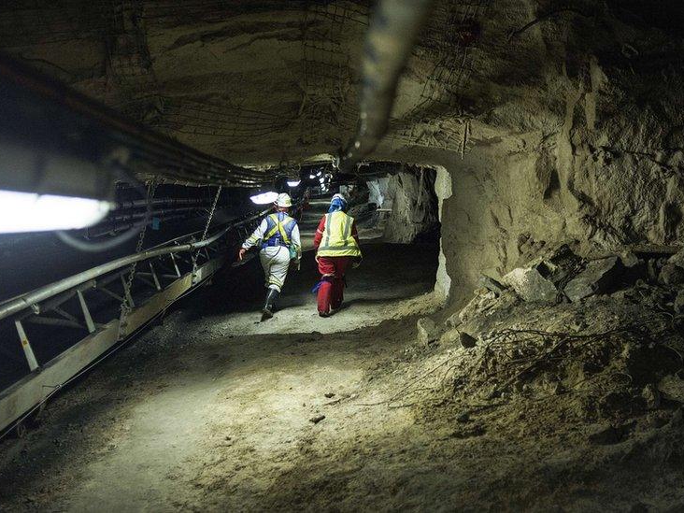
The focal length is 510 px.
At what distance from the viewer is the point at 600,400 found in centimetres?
318

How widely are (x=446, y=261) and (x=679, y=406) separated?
4936mm

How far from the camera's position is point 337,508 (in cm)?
288

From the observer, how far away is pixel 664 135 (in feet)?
14.8

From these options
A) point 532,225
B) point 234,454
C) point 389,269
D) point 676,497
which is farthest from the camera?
point 389,269

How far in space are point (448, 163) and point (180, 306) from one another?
621 centimetres

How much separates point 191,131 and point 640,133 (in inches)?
176

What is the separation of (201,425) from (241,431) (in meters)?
0.47

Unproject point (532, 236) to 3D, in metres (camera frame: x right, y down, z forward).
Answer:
(2.18, -0.23, 5.68)

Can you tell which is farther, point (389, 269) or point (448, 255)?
point (389, 269)

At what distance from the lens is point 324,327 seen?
27.1 ft

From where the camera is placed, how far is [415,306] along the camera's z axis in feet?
27.9

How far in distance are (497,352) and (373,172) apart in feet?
40.2

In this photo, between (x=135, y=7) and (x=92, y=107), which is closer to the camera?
(x=92, y=107)

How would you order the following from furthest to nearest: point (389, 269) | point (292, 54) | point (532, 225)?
point (389, 269) → point (532, 225) → point (292, 54)

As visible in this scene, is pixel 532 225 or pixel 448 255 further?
pixel 448 255

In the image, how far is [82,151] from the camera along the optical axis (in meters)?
3.30

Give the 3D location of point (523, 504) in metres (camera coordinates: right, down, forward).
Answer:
(0.91, 1.23, 2.47)

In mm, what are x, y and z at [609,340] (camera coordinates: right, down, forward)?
(2032, 638, 3721)

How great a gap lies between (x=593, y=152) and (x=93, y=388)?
19.4ft

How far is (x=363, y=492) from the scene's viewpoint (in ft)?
9.66

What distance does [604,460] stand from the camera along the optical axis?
2.60 metres

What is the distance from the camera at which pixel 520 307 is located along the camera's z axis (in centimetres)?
505
